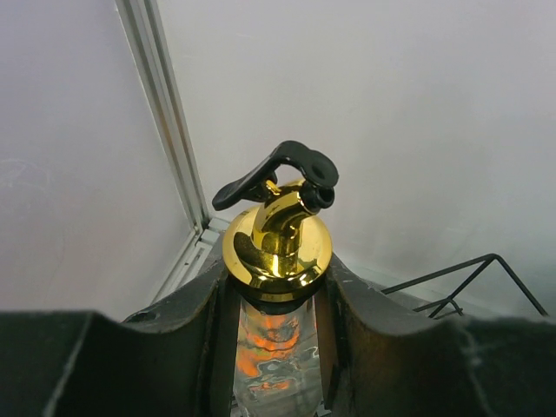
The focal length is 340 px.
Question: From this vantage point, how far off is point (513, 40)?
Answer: 28.2 centimeters

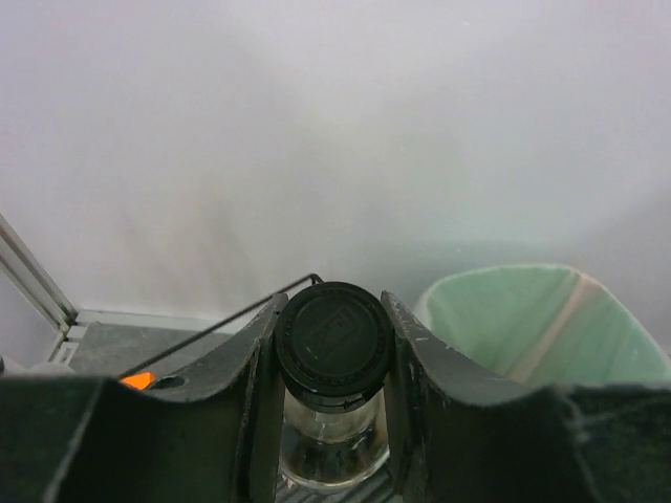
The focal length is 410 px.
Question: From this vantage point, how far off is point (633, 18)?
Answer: 32.8 centimeters

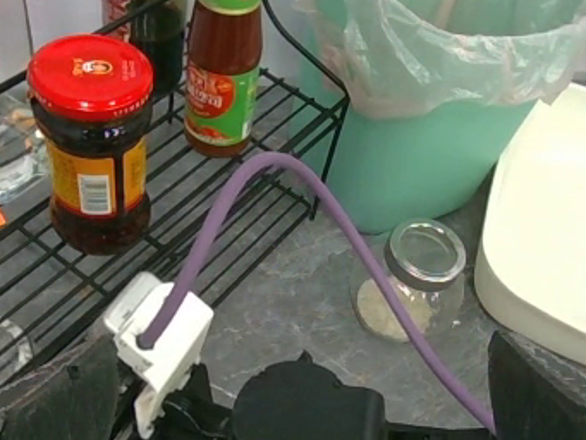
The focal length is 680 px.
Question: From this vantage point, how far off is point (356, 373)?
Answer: 60.1 centimeters

